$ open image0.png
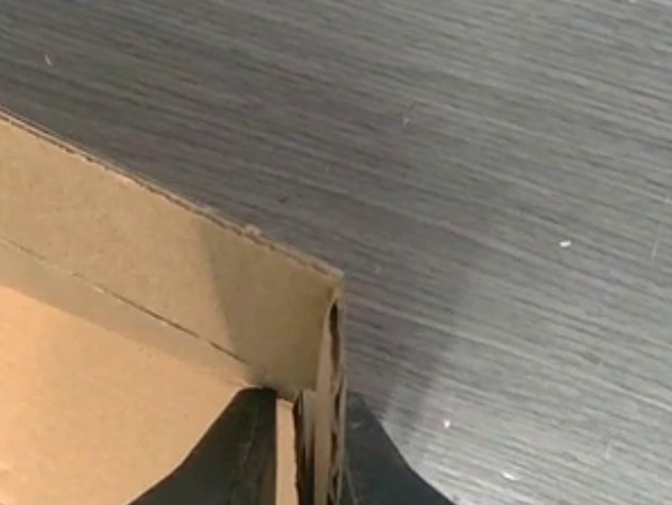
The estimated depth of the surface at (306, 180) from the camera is 271 millimetres.
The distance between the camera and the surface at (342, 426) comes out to 123 millimetres.
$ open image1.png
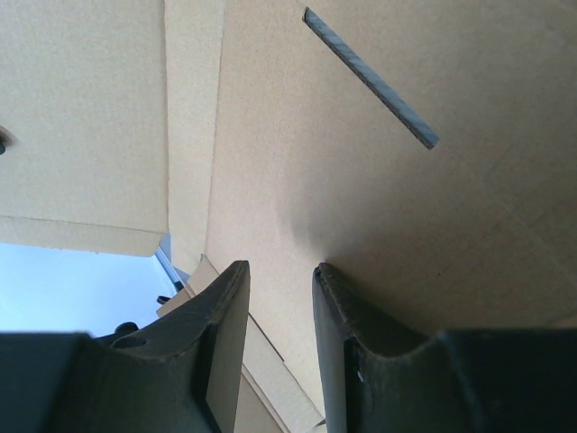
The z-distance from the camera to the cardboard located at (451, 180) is 81 millimetres.
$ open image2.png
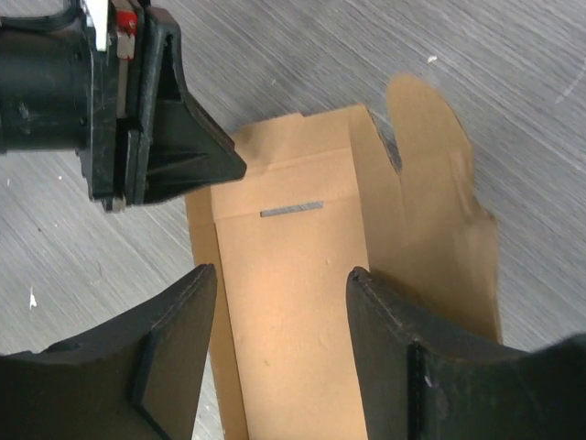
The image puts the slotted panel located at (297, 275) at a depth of 298 millimetres.
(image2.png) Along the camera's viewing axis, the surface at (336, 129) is 285 millimetres out.
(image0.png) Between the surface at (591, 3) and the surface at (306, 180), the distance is 88 millimetres.
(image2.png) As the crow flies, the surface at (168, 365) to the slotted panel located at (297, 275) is 213 millimetres.
